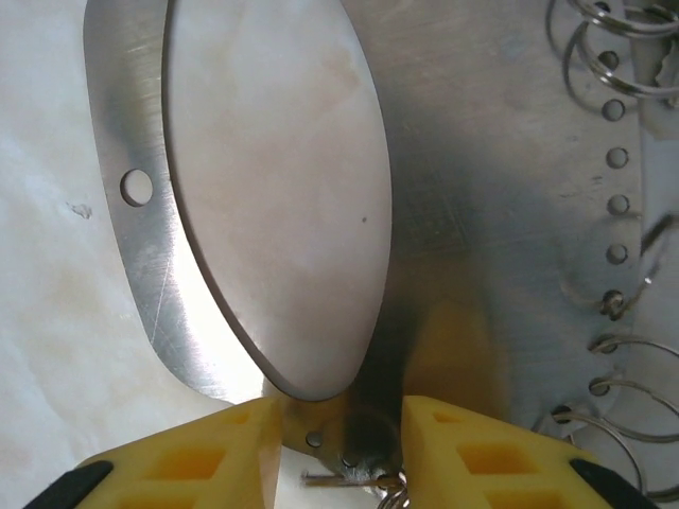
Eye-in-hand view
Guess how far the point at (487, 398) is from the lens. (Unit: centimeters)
9.6 cm
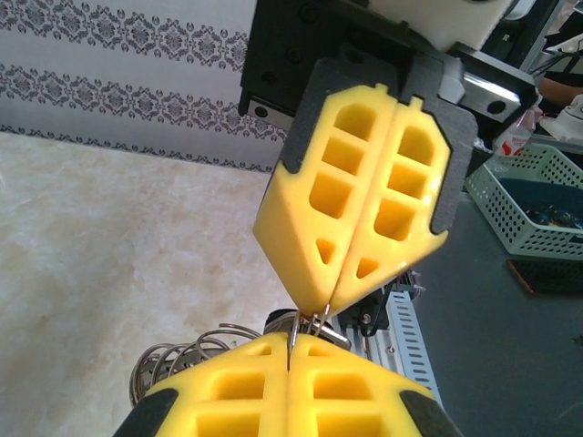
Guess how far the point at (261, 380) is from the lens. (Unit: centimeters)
7.1 cm
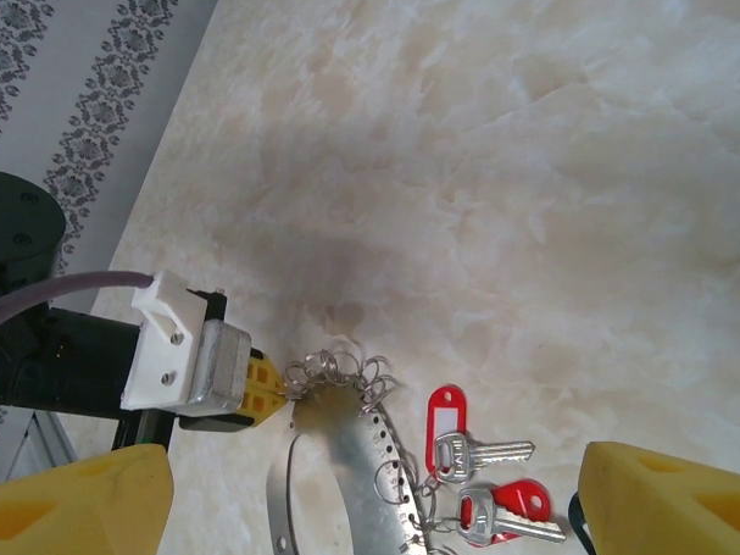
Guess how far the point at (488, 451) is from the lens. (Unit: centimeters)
23.7 cm
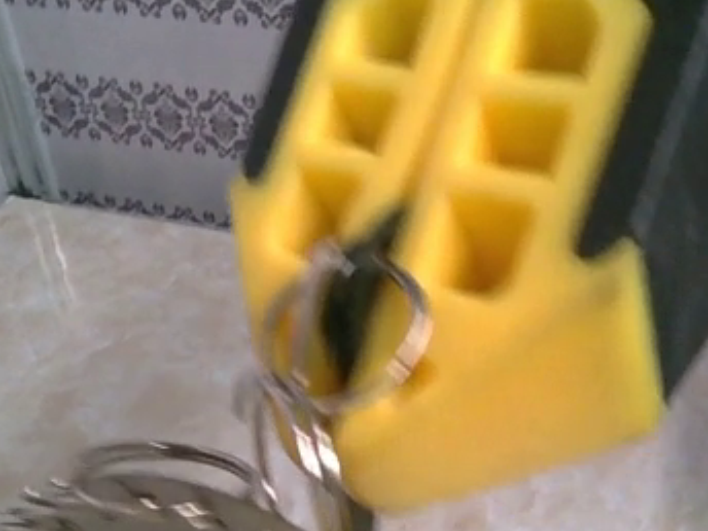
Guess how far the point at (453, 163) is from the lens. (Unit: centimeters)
8.7 cm
